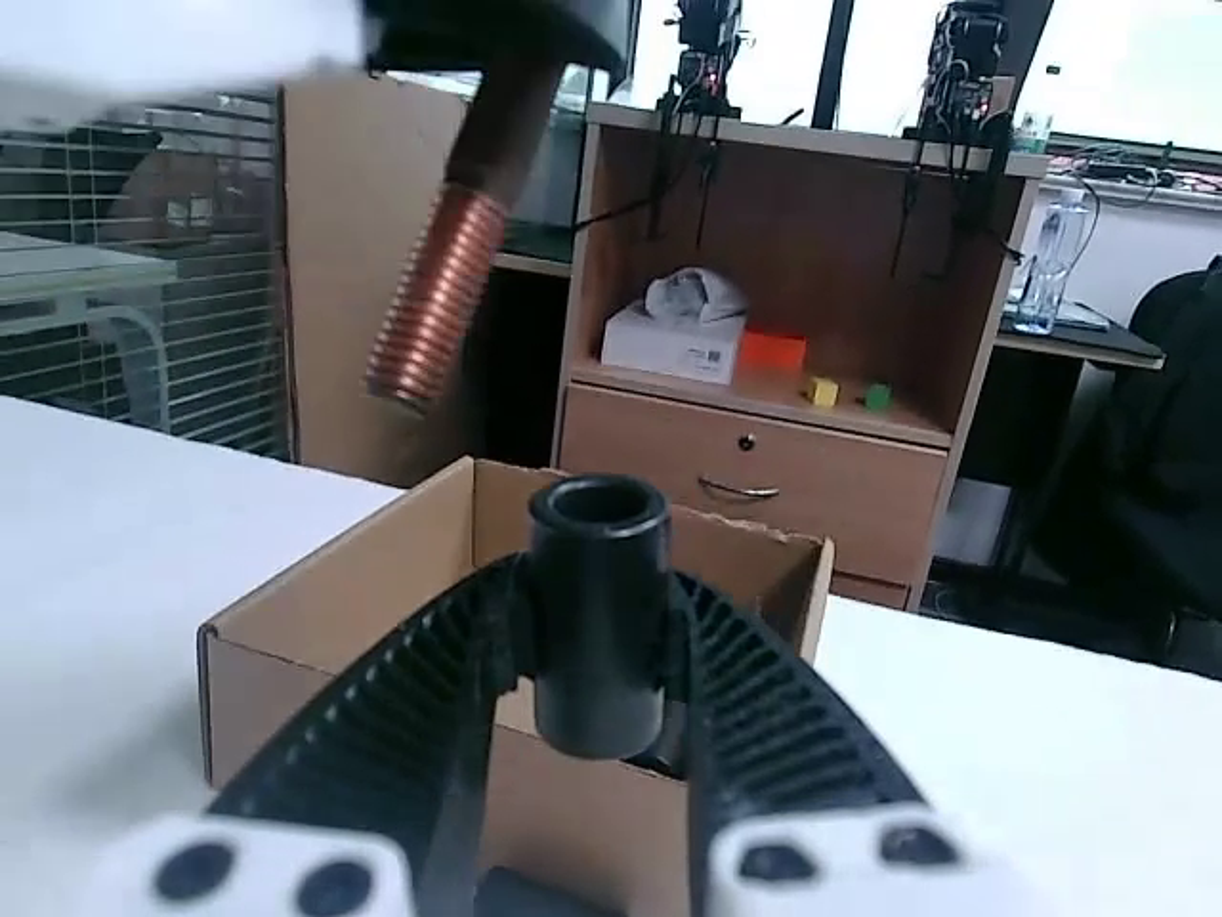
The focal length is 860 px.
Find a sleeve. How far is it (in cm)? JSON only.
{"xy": [598, 572], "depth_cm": 12.2}
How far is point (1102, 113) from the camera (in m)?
2.13
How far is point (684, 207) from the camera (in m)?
1.54
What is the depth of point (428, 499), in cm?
37.7
